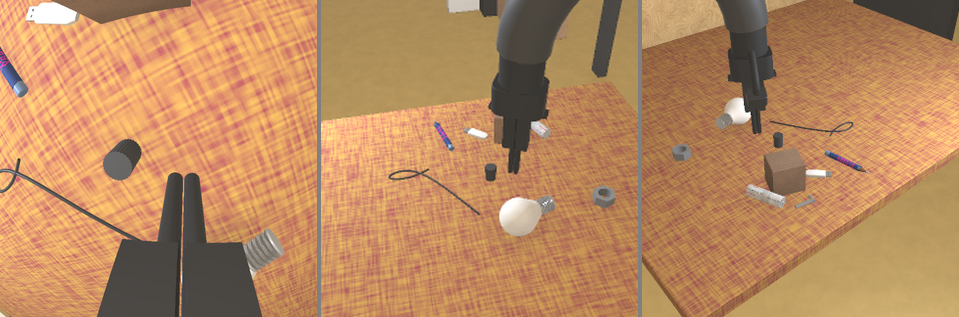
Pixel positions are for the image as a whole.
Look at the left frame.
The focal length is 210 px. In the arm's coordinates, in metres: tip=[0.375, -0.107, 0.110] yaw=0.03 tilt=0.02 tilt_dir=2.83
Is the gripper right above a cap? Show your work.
Cap: at (122, 159)
Going straight down, the gripper lands at: (185, 162)
Gap right in the image ≈ -0.037 m
Gap up in the image ≈ 0.012 m
Image right, in the arm's axes = (cos(yaw), sin(yaw)) = (cos(0.03), sin(0.03)) = (1.000, 0.030)
Image up, in the arm's axes = (-sin(yaw), cos(yaw)) = (-0.030, 1.000)
Move = gap right · image right + gap up · image up = -0.037 · (1.000, 0.030) + 0.012 · (-0.030, 1.000) = (-0.037, 0.011) m
Target = tip + move = (0.375, -0.107) + (-0.037, 0.011) = (0.338, -0.096) m
Distance to move = √((-0.037)² + 0.011²) = 0.039 m
Lined up (within 0.02 m)? 0.039 ≥ 0.02, so no
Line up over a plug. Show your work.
Plug: at (52, 14)
Going straight down, the gripper lands at: (185, 162)
Gap right in the image ≈ -0.096 m
Gap up in the image ≈ 0.113 m
Image right, in the arm's axes = (cos(yaw), sin(yaw)) = (cos(0.03), sin(0.03)) = (1.000, 0.030)
Image up, in the arm's axes = (-sin(yaw), cos(yaw)) = (-0.030, 1.000)
Move = gap right · image right + gap up · image up = -0.096 · (1.000, 0.030) + 0.113 · (-0.030, 1.000) = (-0.099, 0.110) m
Target = tip + move = (0.375, -0.107) + (-0.099, 0.110) = (0.276, 0.003) m
Distance to move = √((-0.099)² + 0.110²) = 0.148 m
Lined up before the move (within 0.02 m)? 0.148 ≥ 0.02, so no
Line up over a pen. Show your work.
Pen: at (3, 63)
Going straight down, the gripper lands at: (185, 162)
Gap right in the image ≈ -0.148 m
Gap up in the image ≈ 0.085 m
Image right, in the arm's axes = (cos(yaw), sin(yaw)) = (cos(0.03), sin(0.03)) = (1.000, 0.030)
Image up, in the arm's axes = (-sin(yaw), cos(yaw)) = (-0.030, 1.000)
Move = gap right · image right + gap up · image up = -0.148 · (1.000, 0.030) + 0.085 · (-0.030, 1.000) = (-0.151, 0.081) m
Target = tip + move = (0.375, -0.107) + (-0.151, 0.081) = (0.224, -0.026) m
Distance to move = √((-0.151)² + 0.081²) = 0.171 m
Lined up before the move (within 0.02 m)? 0.171 ≥ 0.02, so no
